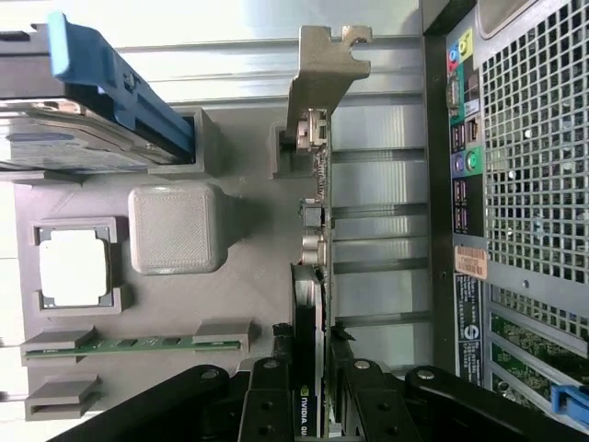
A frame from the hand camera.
[request] Looking at this photo, what's the depth of the gpu @ column 314, row 216?
(A) 7.7cm
(B) 4.2cm
(C) 2.3cm
(D) 14.3cm
[reply] D
[request] What's the as-the-crow-flies distance from pixel column 108, row 38 to the square processor @ column 75, row 267?
(A) 25.3cm
(B) 39.7cm
(C) 62.1cm
(D) 16.2cm
[reply] D
[request] What is the distance between the camera and the grey holder @ column 226, row 329?
(A) 17.2cm
(B) 8.4cm
(C) 24.6cm
(D) 12.0cm
[reply] C
[request] the depth at the narrow memory stick @ column 138, row 345?
(A) 5.3cm
(B) 2.5cm
(C) 11.3cm
(D) 23.9cm
[reply] D
